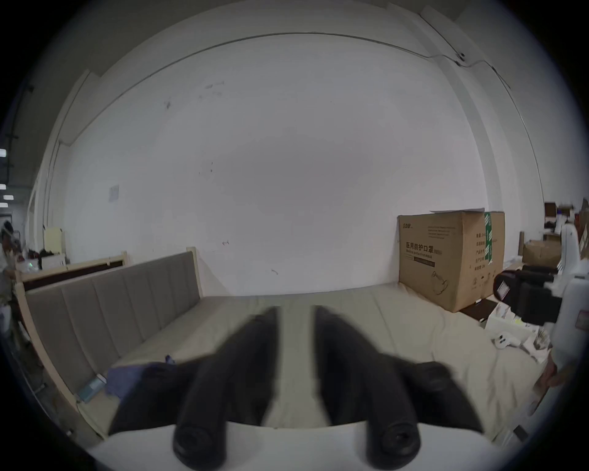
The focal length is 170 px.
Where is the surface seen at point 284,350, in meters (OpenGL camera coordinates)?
(-0.037, -0.429, -0.568)

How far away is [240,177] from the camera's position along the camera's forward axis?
1.131 m

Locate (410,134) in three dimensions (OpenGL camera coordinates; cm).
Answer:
(96.1, 85.0, -107.9)

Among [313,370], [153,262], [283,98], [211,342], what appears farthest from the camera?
[283,98]

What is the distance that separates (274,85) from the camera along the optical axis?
3.557ft

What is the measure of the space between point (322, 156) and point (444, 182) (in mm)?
1118

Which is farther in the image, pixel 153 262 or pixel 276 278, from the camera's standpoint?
pixel 276 278

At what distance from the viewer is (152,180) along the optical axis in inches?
44.43

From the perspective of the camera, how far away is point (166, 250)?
1159 millimetres

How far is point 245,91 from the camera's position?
42.90 inches

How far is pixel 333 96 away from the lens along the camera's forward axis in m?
1.079

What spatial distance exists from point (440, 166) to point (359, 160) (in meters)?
0.817

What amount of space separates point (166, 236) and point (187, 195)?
379 mm

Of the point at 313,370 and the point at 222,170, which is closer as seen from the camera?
the point at 313,370

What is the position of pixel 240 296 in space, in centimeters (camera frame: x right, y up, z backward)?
(-37.9, -42.7, -114.9)

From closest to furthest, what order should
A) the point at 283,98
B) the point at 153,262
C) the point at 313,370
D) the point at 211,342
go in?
1. the point at 313,370
2. the point at 211,342
3. the point at 153,262
4. the point at 283,98

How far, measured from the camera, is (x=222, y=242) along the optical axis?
115.9 centimetres

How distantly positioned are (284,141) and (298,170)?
0.797ft

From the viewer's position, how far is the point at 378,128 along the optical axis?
1.088 m

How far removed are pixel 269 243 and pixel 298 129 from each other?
2.768 feet

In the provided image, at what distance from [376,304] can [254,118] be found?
1.504m

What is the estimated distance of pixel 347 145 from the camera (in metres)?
1.107

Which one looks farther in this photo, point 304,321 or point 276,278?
point 276,278
